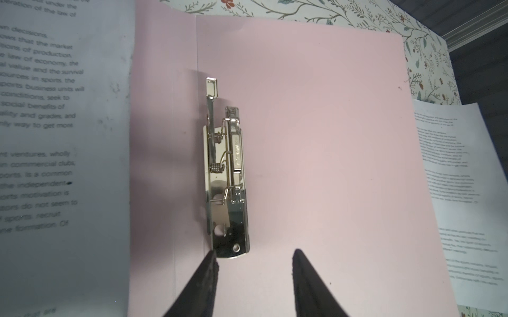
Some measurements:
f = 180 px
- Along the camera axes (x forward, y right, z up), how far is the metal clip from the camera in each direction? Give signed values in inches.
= (5.5, -0.9, -0.4)
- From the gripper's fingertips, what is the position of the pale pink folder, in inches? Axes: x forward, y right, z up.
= (3.6, 2.5, 4.9)
